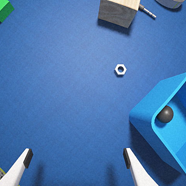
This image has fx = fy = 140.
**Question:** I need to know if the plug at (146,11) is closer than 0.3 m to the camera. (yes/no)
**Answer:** yes

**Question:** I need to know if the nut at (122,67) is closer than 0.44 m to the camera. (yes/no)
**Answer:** yes

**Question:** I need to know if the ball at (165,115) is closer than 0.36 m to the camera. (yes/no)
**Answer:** yes

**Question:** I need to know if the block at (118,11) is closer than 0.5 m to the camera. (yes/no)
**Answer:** yes

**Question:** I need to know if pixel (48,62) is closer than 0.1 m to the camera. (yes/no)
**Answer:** no

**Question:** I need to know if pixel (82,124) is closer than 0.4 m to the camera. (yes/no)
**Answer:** yes

